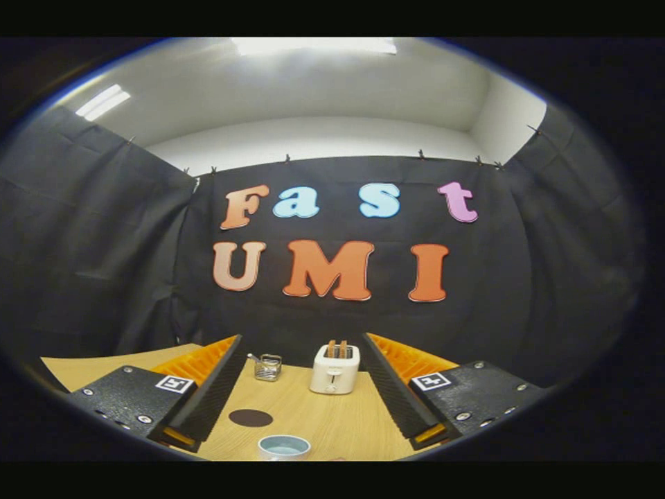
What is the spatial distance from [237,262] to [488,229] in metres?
1.294

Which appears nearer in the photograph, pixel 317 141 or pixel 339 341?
pixel 339 341

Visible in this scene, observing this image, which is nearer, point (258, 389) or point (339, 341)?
point (258, 389)

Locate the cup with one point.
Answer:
[284, 447]

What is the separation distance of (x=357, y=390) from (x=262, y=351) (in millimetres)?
576

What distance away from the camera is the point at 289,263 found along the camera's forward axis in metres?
1.061

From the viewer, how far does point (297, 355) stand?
3.069 feet

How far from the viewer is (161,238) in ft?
3.822

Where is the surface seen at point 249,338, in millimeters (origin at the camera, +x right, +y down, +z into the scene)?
(-414, 525, 1021)

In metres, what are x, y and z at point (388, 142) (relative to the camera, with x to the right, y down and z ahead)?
(0.494, -0.994, 1.628)

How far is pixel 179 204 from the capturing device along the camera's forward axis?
4.293 ft

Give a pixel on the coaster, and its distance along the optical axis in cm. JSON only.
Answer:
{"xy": [251, 418], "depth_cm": 37.9}

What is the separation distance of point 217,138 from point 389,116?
1675 mm

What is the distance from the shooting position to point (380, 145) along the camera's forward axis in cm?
161.7

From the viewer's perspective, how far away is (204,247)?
4.103ft

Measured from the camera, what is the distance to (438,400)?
6.1 centimetres

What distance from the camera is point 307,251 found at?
3.442 feet

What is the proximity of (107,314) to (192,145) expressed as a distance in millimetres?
2038

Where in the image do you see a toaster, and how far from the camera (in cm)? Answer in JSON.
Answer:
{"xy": [334, 370], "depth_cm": 54.9}

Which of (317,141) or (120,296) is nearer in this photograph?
(120,296)
